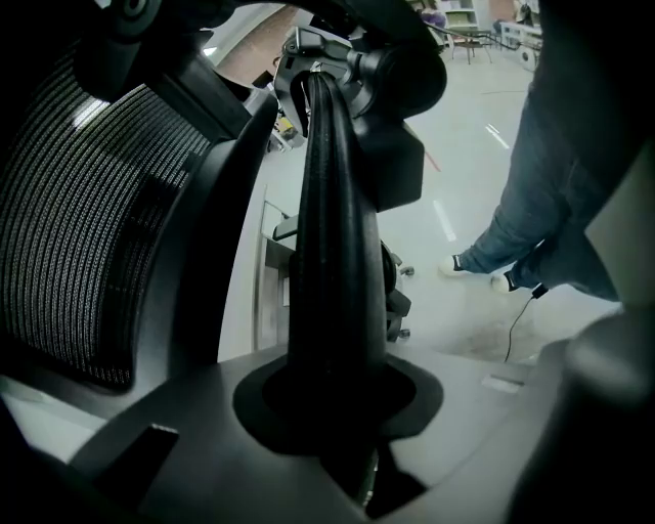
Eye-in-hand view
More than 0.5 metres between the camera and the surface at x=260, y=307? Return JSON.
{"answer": true}
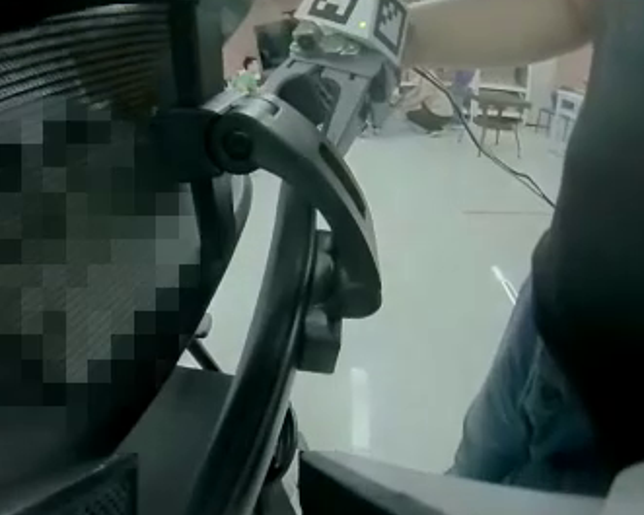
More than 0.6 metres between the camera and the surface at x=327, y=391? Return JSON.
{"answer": true}
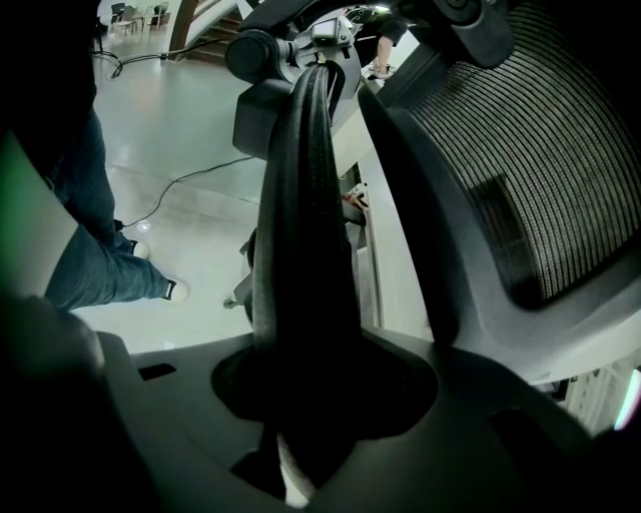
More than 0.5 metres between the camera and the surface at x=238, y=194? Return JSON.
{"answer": true}
